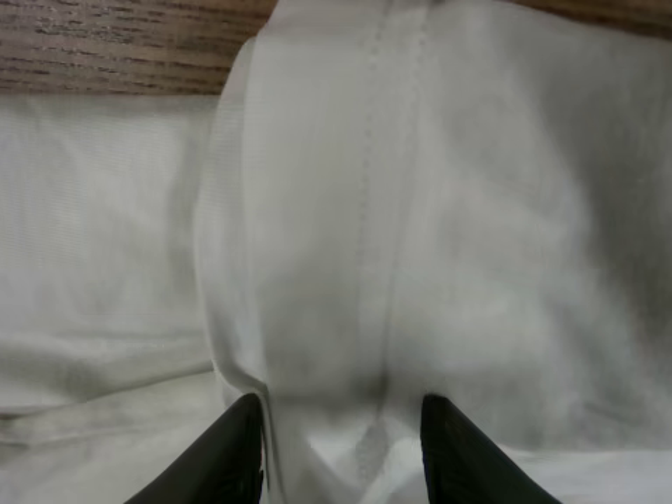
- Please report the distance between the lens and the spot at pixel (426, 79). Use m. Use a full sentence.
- The camera's distance to the spot at pixel (426, 79) comes out to 0.071 m.
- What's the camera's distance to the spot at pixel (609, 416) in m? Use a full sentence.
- The camera is separated from the spot at pixel (609, 416) by 0.088 m.
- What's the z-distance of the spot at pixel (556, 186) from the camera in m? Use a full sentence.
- Relative to the camera, the spot at pixel (556, 186) sits at a depth of 0.073 m.
